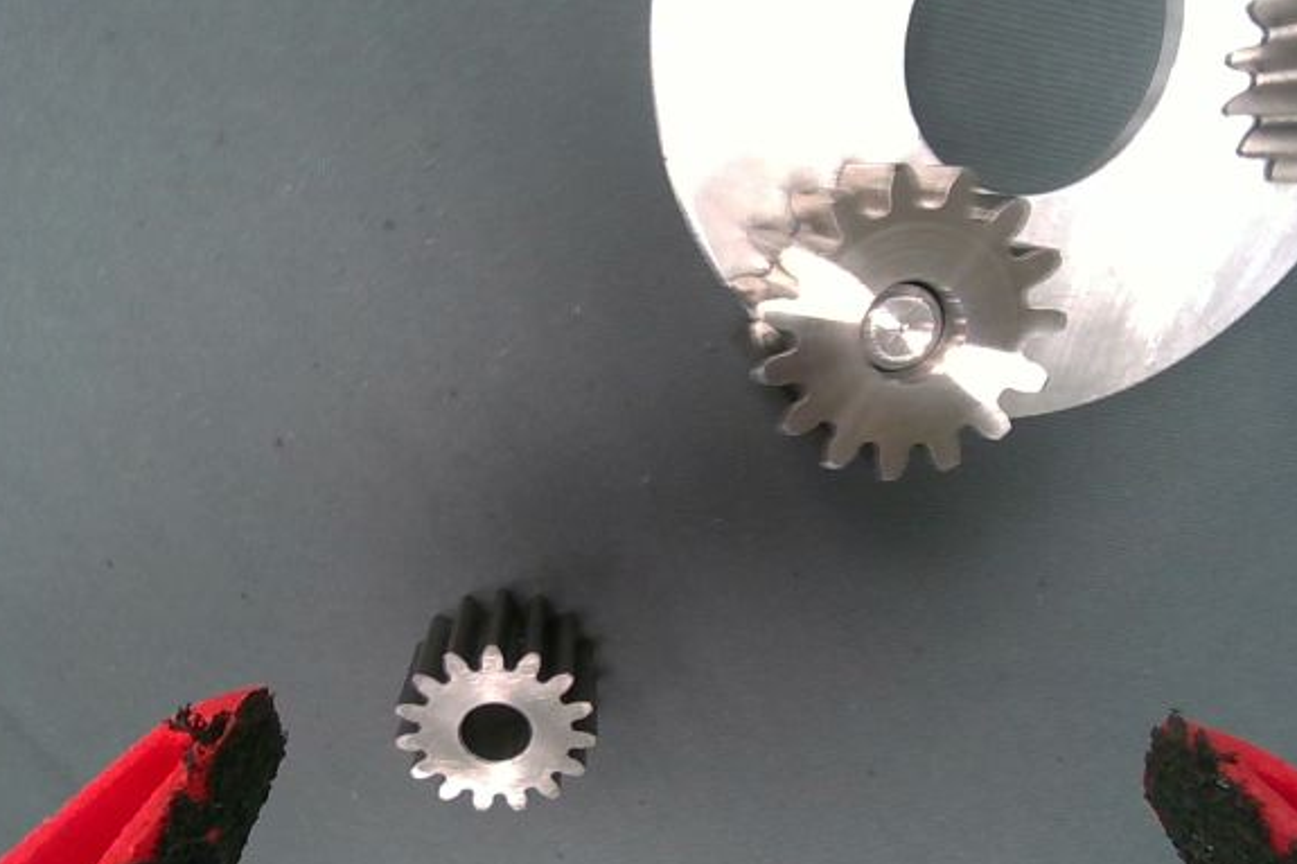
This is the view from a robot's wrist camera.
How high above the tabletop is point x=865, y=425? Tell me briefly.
Measured up from the tabletop, point x=865, y=425 is at 2.6 cm.
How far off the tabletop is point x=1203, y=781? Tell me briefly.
Point x=1203, y=781 is 11.0 cm above the tabletop.
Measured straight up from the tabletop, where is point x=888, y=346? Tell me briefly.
Point x=888, y=346 is 2.4 cm above the tabletop.
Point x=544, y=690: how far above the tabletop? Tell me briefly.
Measured up from the tabletop, point x=544, y=690 is at 2.0 cm.
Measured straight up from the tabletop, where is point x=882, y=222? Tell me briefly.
Point x=882, y=222 is 2.8 cm above the tabletop.
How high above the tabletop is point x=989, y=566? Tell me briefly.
Relative to the tabletop, the height of point x=989, y=566 is 0.0 cm.
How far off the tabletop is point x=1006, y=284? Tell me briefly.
Point x=1006, y=284 is 2.9 cm above the tabletop.
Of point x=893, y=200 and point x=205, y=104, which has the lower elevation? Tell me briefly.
Of point x=893, y=200 and point x=205, y=104, point x=205, y=104 is lower.
